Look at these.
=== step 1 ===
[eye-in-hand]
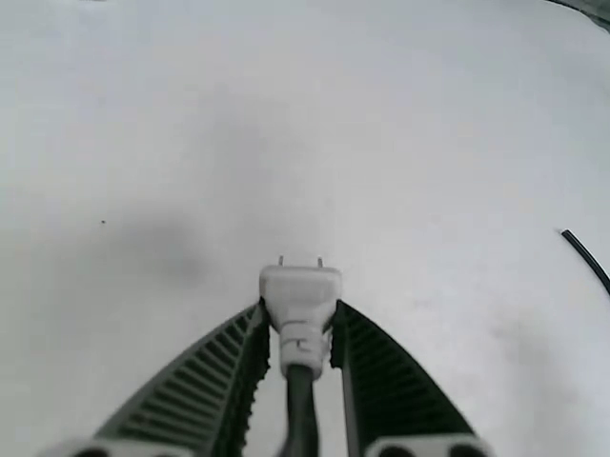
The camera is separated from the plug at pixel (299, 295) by 0.122 m.
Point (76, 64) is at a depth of 0.198 m.
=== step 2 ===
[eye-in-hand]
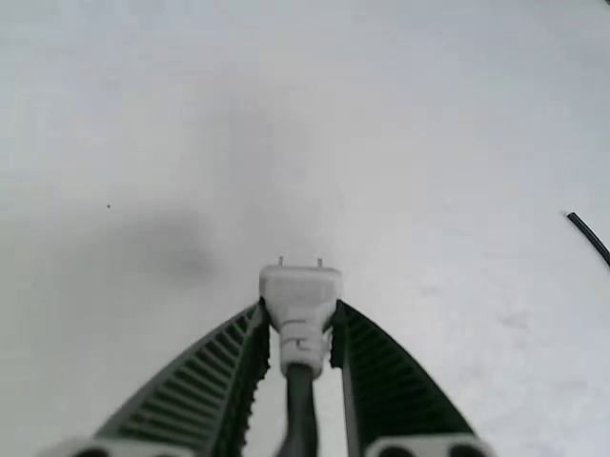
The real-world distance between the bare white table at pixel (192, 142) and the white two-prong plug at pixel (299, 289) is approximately 0.103 m.
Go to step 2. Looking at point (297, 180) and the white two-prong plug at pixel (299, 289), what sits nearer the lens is the white two-prong plug at pixel (299, 289).
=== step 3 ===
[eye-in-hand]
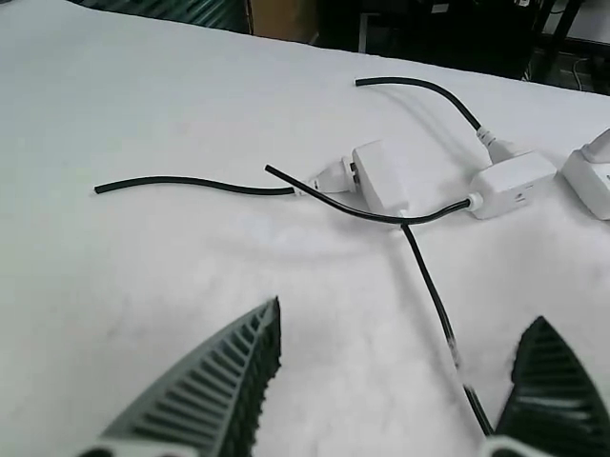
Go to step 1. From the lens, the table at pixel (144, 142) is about 0.194 m away.
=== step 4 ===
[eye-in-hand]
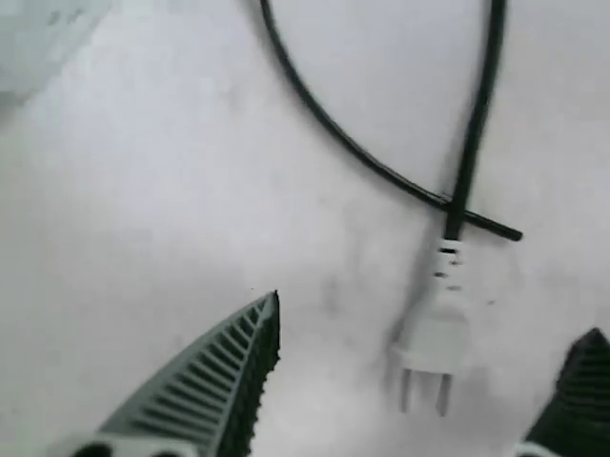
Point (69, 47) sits 0.131 m from the camera.
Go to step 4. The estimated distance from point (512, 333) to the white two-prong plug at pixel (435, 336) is 0.026 m.
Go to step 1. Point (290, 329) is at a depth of 0.113 m.
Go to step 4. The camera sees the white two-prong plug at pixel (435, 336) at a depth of 0.142 m.
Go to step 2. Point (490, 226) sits 0.229 m from the camera.
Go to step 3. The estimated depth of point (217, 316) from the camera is 0.206 m.
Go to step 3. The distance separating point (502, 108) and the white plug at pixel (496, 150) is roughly 0.062 m.
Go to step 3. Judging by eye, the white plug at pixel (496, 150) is 0.249 m from the camera.
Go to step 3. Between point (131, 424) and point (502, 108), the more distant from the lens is point (502, 108).
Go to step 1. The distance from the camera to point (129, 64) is 0.207 m.
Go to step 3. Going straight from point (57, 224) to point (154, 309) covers 0.078 m.
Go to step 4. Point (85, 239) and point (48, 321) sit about 0.029 m from each other.
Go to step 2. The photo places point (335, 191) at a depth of 0.207 m.
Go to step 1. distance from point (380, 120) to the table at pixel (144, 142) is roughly 0.129 m
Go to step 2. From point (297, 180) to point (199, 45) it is 0.084 m.
